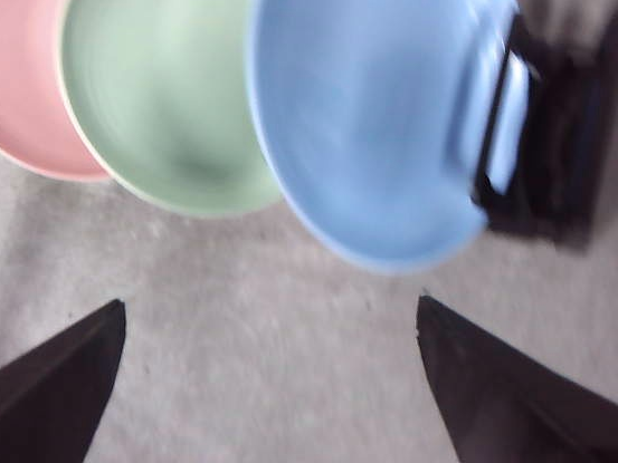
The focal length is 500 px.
(1) Tell me, which is farther from the gripper's fingertips: the pink plate seen at (6, 2) or the green plate seen at (154, 25)?
A. the pink plate
B. the green plate
Solution: A.
(2) Do your fingertips sit right of the blue plate seen at (380, 27)?
A. Yes
B. No
Solution: B.
(3) up or down in the image to move the gripper toward the blue plate seen at (380, 27)?
A. down
B. up
Solution: B.
